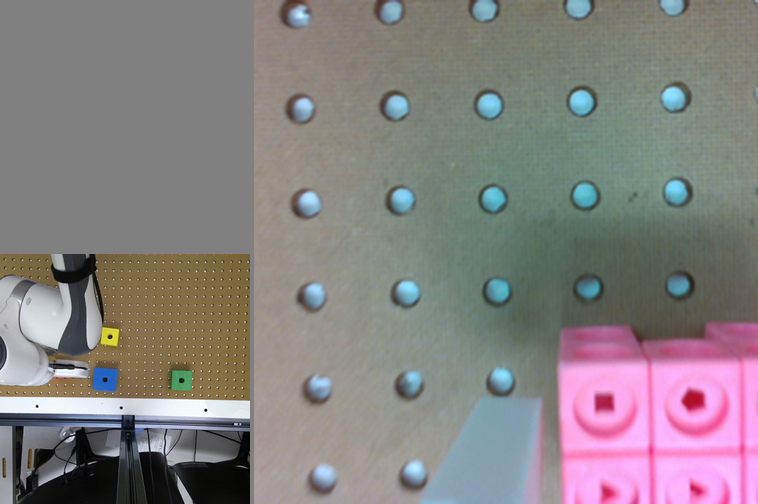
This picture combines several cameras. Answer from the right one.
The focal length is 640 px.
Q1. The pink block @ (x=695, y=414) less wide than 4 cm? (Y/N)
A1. Y.

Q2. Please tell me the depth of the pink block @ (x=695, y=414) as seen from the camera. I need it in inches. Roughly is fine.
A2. Roughly 6 in.

